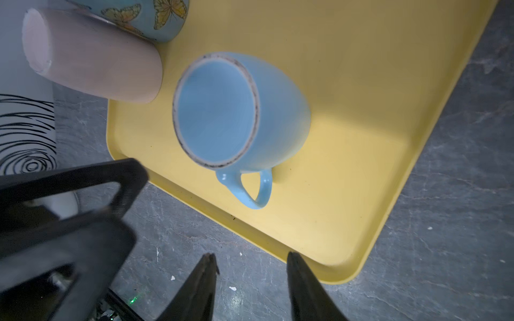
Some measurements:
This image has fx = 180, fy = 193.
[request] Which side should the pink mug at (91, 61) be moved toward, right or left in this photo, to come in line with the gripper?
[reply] Right.
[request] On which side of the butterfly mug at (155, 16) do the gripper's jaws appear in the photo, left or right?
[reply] Right.
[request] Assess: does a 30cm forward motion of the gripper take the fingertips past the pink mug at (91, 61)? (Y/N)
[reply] Y.
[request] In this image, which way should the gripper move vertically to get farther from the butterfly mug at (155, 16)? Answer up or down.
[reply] Down.
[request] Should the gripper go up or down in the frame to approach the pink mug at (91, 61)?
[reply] Up.
